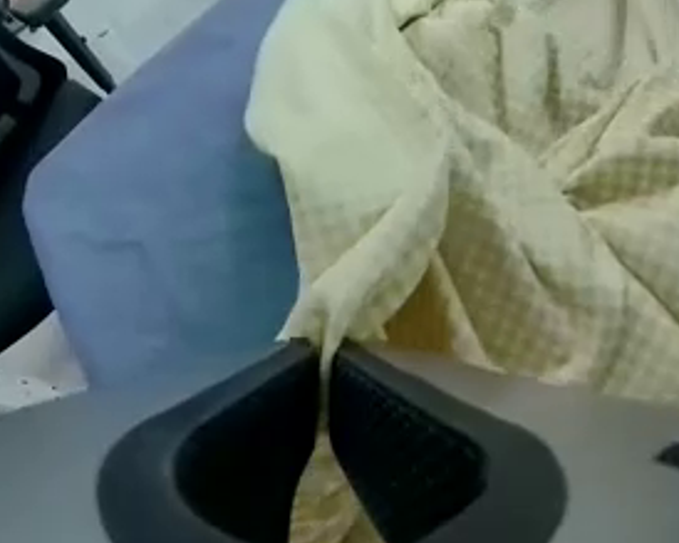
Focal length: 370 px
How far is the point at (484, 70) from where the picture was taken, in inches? 6.0 inches
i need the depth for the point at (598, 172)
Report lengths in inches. 5.4 inches
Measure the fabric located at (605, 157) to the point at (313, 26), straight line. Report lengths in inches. 6.0 inches
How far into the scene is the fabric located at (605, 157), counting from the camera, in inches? 5.4 inches
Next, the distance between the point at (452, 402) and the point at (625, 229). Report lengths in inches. 4.5 inches
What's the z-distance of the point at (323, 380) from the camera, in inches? 4.5 inches
